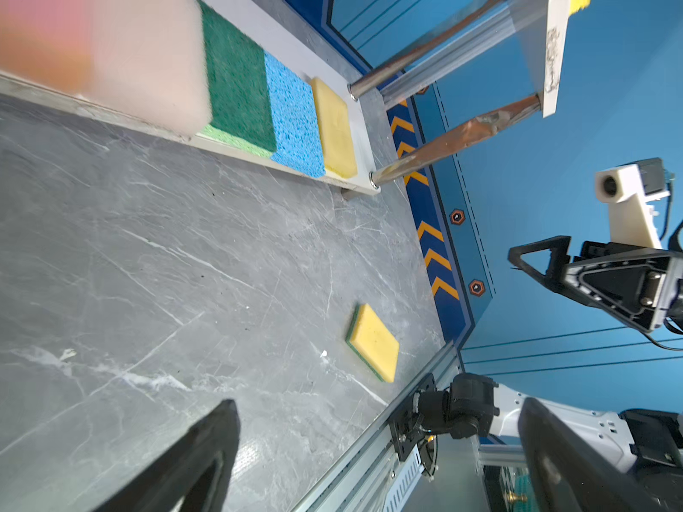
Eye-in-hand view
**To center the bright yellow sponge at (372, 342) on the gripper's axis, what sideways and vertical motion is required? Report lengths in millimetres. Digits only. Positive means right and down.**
[-9, 240]

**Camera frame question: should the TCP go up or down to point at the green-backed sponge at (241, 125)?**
up

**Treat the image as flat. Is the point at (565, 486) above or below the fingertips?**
below

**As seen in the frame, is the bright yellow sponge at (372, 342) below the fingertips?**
no

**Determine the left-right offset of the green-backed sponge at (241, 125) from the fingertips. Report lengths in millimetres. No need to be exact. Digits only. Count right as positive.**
-121

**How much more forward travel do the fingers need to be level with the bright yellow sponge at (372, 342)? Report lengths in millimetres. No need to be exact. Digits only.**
289

